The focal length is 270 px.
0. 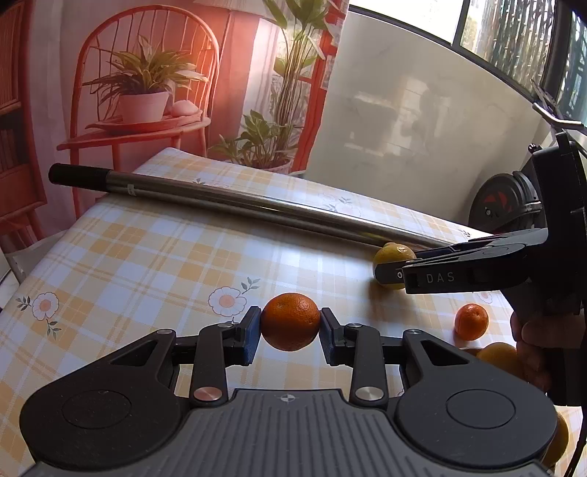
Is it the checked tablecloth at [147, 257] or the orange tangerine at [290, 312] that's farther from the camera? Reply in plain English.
The more distant is the checked tablecloth.
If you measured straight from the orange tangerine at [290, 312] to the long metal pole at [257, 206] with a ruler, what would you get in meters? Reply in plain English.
Roughly 0.188 meters.
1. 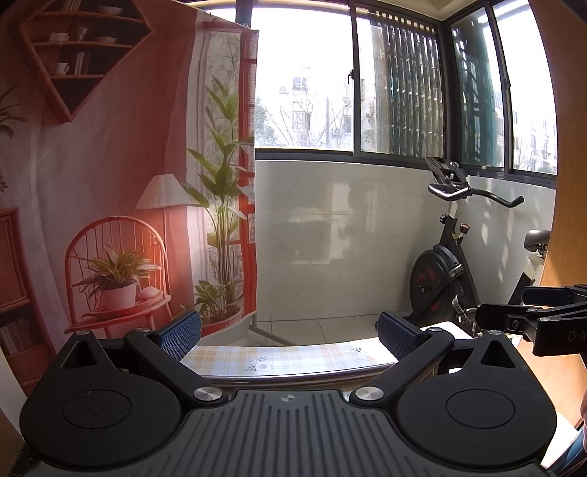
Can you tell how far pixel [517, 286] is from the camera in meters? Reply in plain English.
Estimated at 0.775 meters.
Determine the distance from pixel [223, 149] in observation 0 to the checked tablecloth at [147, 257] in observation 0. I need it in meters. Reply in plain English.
0.712 meters
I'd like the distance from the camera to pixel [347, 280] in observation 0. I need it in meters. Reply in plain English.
Around 0.268 meters.
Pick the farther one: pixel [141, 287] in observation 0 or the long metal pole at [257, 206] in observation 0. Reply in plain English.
Probably the long metal pole at [257, 206] in observation 0.
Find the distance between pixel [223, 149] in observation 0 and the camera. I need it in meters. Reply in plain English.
Roughly 0.856 meters from the viewpoint.
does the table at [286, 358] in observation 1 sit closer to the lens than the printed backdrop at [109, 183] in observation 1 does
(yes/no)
Yes
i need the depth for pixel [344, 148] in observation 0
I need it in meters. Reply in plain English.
1.297 meters or so.
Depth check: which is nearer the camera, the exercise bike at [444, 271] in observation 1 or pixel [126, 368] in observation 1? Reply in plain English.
Pixel [126, 368] in observation 1 is closest.
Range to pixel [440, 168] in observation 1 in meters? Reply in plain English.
About 1.241 meters from the camera.
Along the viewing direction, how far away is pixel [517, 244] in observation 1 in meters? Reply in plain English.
Roughly 1.006 meters from the viewpoint.
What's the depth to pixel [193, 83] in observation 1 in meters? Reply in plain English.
Its depth is about 0.900 meters.
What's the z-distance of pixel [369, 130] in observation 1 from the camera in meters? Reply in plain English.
It's 1.598 meters away.
